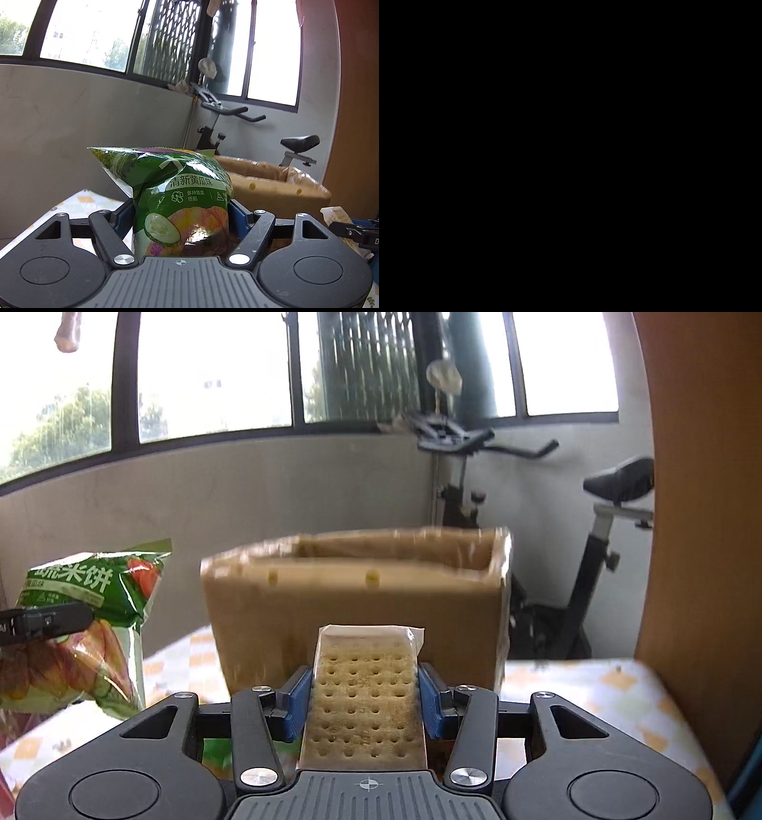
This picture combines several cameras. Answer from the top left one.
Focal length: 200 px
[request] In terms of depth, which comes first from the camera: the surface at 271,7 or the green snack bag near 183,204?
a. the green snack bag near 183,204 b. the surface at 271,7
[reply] a. the green snack bag near 183,204
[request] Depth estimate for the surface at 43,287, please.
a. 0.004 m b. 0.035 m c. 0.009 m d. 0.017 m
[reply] b. 0.035 m
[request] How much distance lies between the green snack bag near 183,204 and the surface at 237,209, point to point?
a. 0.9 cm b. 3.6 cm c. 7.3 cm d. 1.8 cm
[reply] b. 3.6 cm
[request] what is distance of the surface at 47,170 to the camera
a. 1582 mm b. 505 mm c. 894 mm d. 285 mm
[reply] c. 894 mm
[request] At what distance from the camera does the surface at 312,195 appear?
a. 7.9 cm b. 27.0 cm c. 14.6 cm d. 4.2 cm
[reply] b. 27.0 cm
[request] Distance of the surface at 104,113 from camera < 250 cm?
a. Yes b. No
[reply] a. Yes
